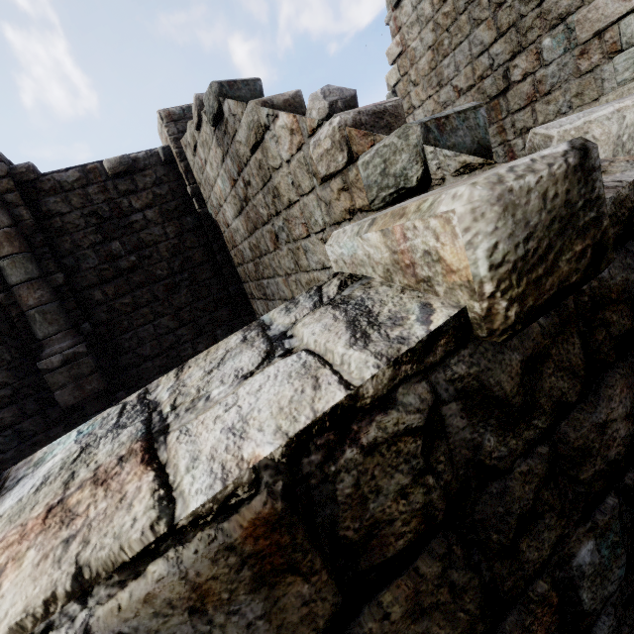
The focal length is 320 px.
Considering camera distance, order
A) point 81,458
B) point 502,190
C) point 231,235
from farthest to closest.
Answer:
1. point 231,235
2. point 81,458
3. point 502,190

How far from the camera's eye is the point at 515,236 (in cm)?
85

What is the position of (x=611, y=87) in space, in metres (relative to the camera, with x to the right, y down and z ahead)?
(4.23, -3.29, 4.55)

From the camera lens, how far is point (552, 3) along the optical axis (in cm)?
476

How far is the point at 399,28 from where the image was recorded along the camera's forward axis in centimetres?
743

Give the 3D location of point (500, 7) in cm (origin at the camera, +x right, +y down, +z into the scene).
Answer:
(312, -526, 539)

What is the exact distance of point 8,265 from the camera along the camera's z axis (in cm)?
715

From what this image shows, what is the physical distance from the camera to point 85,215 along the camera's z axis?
8180 mm

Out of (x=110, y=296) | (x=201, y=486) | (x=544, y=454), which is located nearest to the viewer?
(x=201, y=486)

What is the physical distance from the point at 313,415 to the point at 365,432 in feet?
0.49

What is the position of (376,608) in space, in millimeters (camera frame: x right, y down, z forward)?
(158, 771, 837)

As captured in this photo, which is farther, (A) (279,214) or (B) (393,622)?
(A) (279,214)

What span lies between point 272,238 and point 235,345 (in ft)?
15.1

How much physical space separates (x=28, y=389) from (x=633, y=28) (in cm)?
1310

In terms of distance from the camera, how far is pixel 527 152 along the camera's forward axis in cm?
205

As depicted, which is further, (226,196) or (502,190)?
(226,196)

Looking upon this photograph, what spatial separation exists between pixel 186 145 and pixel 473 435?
9.52 meters

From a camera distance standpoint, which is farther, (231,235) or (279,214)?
(231,235)

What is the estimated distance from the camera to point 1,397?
25.2 ft

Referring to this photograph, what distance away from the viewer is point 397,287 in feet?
3.60

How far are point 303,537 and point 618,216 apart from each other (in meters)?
1.55

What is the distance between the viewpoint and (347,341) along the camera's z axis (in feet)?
3.06

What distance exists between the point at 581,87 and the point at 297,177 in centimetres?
472
